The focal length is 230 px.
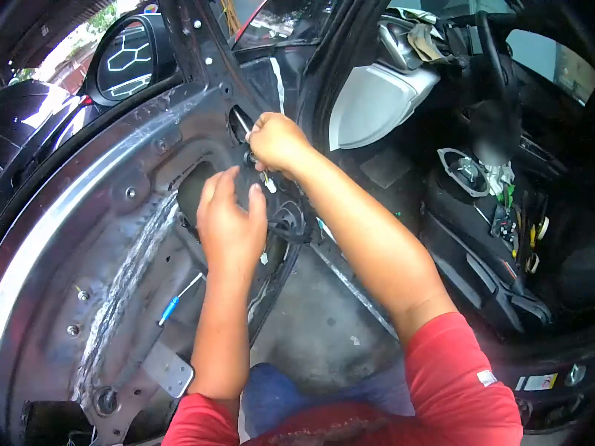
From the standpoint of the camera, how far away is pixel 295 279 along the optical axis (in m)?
1.144

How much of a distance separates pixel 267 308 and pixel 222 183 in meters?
0.465

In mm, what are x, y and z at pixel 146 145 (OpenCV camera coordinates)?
(-161, -84, 197)

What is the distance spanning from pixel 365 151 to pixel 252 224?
100.5 cm

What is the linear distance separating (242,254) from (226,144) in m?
0.182

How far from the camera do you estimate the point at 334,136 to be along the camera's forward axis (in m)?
0.672

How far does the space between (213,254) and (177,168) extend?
12.1 centimetres

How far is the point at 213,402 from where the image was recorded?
9.48 inches

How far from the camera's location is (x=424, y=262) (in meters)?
0.259

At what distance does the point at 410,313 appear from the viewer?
260 millimetres

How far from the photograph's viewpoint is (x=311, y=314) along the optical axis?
3.476ft

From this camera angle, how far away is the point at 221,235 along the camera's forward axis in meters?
0.261

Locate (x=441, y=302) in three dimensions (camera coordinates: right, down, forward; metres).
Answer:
(0.184, 0.100, 0.235)

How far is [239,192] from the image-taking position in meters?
0.390

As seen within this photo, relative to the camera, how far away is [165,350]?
0.286 metres

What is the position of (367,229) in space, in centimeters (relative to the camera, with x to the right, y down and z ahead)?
(8.6, 0.8, 27.5)
